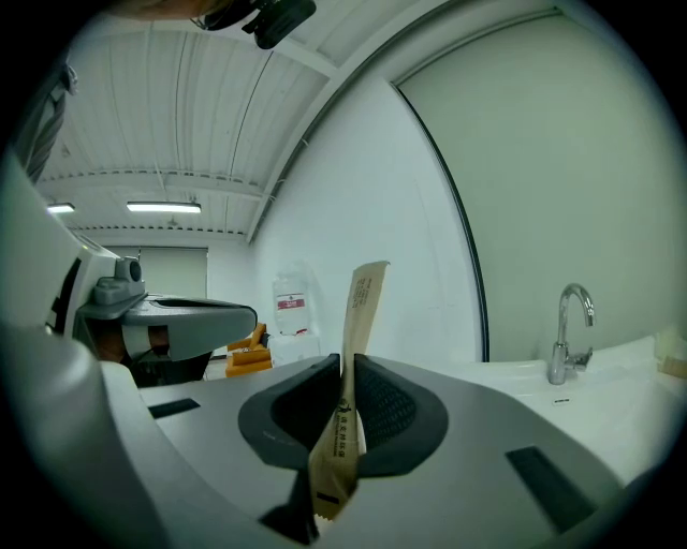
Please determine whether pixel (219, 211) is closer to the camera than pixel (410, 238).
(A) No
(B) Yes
A
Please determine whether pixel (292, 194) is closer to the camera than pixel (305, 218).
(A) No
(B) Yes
A
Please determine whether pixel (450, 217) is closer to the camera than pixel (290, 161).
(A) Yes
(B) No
A
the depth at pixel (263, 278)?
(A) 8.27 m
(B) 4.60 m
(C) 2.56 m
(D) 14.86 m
C
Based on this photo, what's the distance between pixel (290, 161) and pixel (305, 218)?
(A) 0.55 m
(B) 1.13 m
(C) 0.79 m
B
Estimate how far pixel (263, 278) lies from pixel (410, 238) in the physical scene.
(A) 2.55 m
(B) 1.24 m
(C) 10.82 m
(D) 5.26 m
A
